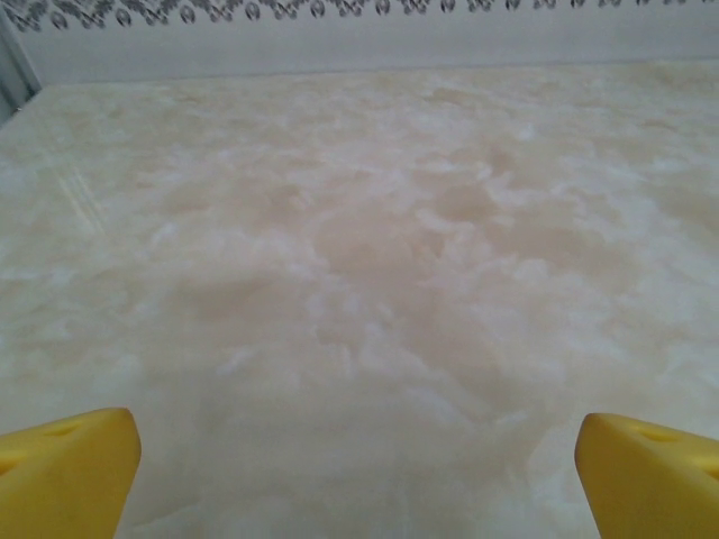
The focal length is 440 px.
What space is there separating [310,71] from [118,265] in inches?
11.17

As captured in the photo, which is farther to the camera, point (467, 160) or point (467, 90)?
point (467, 90)

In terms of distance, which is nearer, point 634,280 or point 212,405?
point 212,405

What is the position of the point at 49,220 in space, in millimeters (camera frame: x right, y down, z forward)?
(-186, -32, 270)

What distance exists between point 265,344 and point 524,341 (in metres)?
0.116

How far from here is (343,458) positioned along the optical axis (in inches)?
6.45

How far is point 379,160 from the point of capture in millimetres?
302

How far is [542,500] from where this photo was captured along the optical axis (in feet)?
0.496

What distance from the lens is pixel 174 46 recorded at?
41.8cm

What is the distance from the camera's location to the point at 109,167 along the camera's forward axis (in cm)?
30.9

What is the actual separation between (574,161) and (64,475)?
315 mm

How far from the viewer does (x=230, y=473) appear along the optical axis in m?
0.161

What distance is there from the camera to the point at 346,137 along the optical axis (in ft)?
1.064

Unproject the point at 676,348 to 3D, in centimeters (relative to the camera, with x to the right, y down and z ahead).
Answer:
(14.2, 3.3, 19.1)

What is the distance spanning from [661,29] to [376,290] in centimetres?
41.6

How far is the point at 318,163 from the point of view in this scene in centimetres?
30.1

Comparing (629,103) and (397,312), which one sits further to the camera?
(629,103)

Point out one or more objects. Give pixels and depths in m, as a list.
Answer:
- counter [371, 225]: 0.255 m
